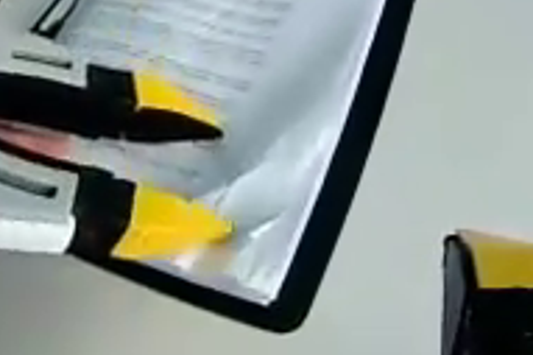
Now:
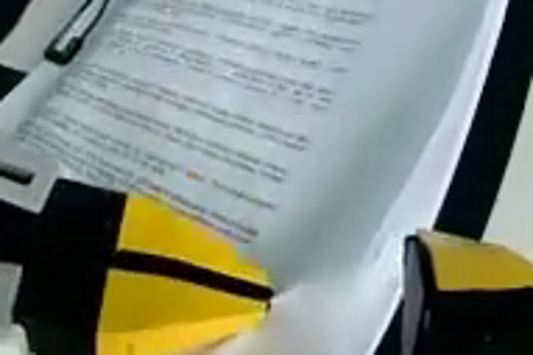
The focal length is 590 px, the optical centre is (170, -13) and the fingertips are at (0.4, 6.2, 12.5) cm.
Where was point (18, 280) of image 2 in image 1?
[76, 182]
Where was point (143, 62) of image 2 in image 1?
[121, 32]
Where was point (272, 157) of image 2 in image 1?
[224, 96]
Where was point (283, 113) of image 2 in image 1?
[230, 67]
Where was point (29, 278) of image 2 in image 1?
[83, 180]
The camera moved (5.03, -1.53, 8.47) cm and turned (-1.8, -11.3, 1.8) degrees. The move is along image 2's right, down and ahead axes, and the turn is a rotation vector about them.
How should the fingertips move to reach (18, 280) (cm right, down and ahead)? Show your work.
In image 1: (76, 182)
Lens distortion: too large to triangulate
Estimated depth ≈ 13.3 cm
Right of the camera ≈ -3.9 cm
Down from the camera ≈ 7.4 cm
Offset = (right, down, depth) − fingertips = (-3.9, 7.4, 13.3) − (0.4, 6.2, 12.5) = (-4.3, 1.2, 0.8) cm
Between the fingers? maybe
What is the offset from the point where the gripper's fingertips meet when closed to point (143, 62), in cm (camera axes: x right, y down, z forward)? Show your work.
In image 1: (121, 32)
Lens distortion: small
With the camera's turn undone = (121, 32) rotated by (1.8, 11.3, -1.8) degrees = (239, 13)
Shift in x = 239 − 143 = 96 px
Pixels from centre = 239 − 170 = 69 px
Depth = (focal length × move right − pixels from centre × move ahead) ÷ shift = (590 × 5.03 − 69 × 8.47) ÷ 96 = (2967.7 − 584.43) ÷ 96 = 2383.27 ÷ 96 = 24.8 cm
Right of the camera = (x − centre x) × depth ÷ focal length = (143 − 170) × 24.8 ÷ 590 = -1.1 cm
Down from the camera = (y − centre y) × depth ÷ focal length = (62 − (-13)) × 24.8 ÷ 590 = 3.2 cm
Offset = (right, down, depth) − fingertips = (-1.1, 3.2, 24.8) − (0.4, 6.2, 12.5) = (-1.5, -3.0, 12.3) cm
Between the fingers? no
